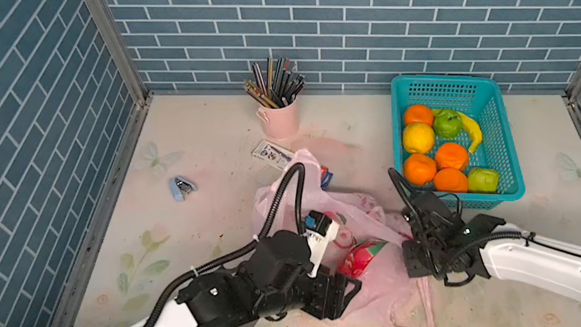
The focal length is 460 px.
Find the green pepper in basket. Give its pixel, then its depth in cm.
(448, 122), 109.7 cm
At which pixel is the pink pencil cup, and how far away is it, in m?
(279, 124), 1.081 m
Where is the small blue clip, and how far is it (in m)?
(179, 186), 1.023 m
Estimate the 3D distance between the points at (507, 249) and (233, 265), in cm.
35.6
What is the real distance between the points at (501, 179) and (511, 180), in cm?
3.7
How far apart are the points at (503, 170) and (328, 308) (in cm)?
52.9
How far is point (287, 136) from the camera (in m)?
1.138
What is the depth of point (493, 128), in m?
1.080
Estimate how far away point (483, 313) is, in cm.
86.9
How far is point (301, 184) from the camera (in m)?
0.677
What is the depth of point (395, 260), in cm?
86.4
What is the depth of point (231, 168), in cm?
107.6
